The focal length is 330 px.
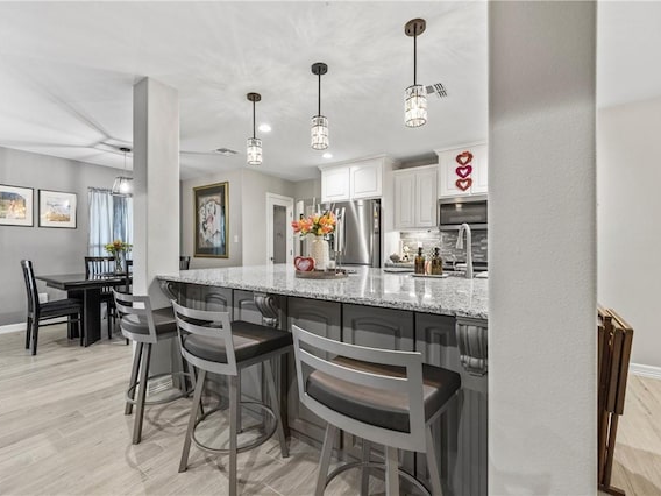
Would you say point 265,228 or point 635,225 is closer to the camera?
point 635,225

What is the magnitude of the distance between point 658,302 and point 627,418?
1282 mm

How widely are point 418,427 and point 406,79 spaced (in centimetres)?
240

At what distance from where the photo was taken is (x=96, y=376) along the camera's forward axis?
279cm

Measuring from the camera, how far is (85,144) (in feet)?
12.9

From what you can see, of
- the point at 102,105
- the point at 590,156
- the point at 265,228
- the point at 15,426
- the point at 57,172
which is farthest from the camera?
the point at 265,228

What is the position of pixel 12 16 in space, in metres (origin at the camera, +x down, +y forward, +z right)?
(-1.27, 1.74, -1.75)

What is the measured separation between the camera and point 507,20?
2.69ft

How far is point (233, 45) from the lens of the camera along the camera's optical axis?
2.07 m

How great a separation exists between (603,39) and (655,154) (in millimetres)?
1508

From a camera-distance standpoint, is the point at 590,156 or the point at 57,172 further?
the point at 57,172

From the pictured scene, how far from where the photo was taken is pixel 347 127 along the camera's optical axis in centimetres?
356

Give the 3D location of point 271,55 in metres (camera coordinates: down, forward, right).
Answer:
(-1.29, 2.18, -0.40)

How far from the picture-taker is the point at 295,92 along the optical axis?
2.72 m

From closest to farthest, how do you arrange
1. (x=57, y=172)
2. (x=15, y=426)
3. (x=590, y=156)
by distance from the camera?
(x=590, y=156)
(x=15, y=426)
(x=57, y=172)

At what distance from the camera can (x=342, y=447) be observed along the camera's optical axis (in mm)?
1765

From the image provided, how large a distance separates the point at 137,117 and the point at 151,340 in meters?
1.74

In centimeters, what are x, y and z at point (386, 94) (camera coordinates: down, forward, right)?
(-128, 278, 47)

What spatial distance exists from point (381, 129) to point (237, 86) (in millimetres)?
1658

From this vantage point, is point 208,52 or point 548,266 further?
point 208,52

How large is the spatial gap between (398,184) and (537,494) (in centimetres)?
430

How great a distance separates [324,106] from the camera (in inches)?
118

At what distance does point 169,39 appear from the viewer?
1980 mm
